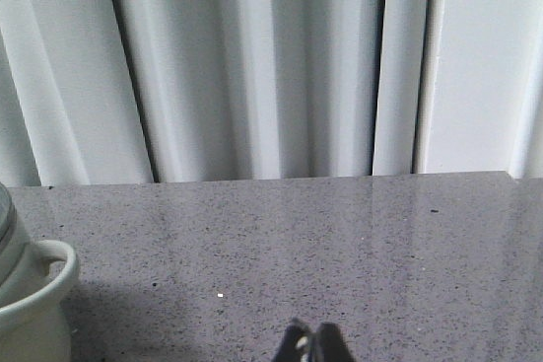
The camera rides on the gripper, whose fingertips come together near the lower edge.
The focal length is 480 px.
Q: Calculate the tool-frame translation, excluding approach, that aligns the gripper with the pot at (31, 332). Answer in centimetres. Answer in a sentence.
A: To center the pot at (31, 332) on the tool axis, the gripper moves 16 cm left and 8 cm down.
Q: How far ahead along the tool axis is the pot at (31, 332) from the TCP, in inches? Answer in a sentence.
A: Along where the gripper points, the separation between its tips and the pot at (31, 332) is 6 in.
